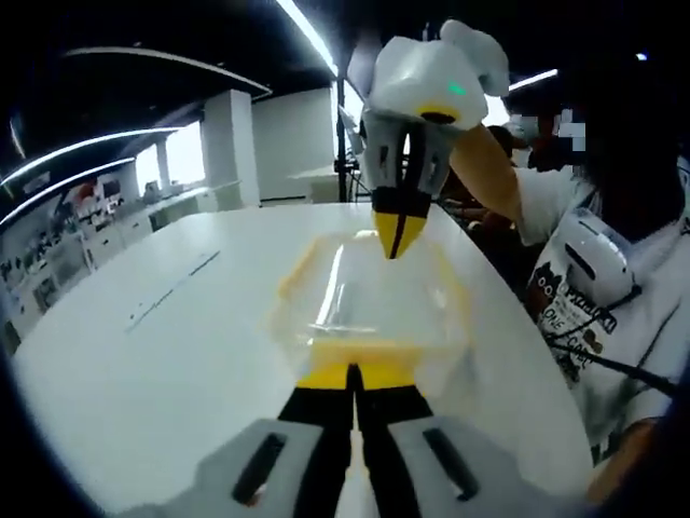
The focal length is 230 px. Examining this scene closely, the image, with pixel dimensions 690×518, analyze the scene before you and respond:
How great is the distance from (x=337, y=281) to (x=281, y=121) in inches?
204.44

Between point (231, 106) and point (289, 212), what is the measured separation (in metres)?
4.187

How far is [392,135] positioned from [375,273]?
229 millimetres

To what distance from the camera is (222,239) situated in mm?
567

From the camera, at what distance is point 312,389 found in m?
0.081

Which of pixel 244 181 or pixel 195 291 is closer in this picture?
pixel 195 291

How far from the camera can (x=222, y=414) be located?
0.140m

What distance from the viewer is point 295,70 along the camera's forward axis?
125.72 inches

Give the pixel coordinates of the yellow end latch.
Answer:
(350, 354)

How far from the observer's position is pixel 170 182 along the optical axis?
434.0 cm

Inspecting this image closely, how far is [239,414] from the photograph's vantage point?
14.3 cm

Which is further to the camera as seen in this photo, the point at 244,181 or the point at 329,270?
the point at 244,181

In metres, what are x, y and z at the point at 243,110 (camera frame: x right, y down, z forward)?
(-2.202, -3.012, 3.554)

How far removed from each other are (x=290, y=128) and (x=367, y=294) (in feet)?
16.813

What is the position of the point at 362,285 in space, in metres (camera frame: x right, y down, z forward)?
(0.017, 0.040, 0.328)

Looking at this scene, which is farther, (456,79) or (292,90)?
(292,90)

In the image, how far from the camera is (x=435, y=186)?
18.3cm

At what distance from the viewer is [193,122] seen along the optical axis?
372.1cm
